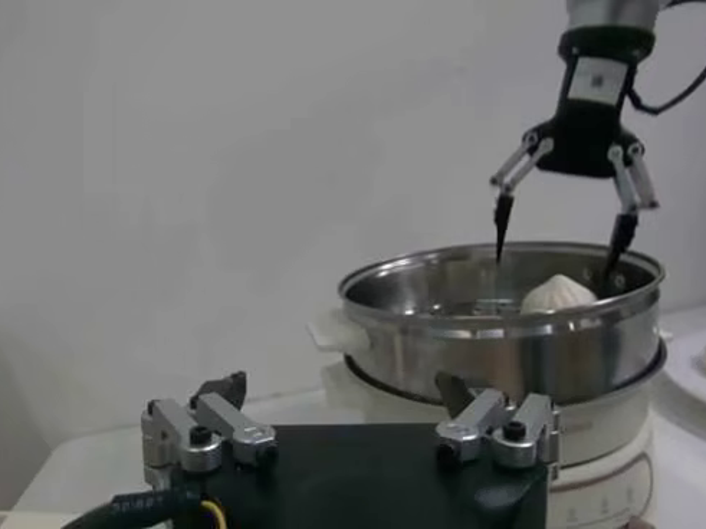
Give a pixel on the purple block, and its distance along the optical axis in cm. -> Not found.
Point to the steamer. -> (x=501, y=324)
please estimate depth for the surface at (x=344, y=291)
Measure in cm. Number only. -> 47.9
